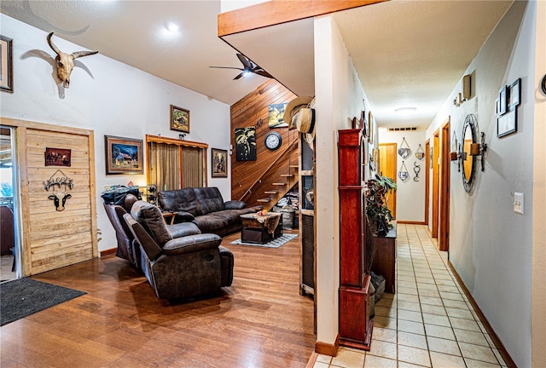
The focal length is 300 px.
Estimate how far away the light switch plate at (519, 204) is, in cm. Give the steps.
Endpoints: (518, 192), (518, 213)
Real size: about 13.0 cm
Size in pixels = 213 - 192 = 21 px
Distance = focal length * real size / size in pixels = 300 * 13.0 / 21 = 185.7 cm
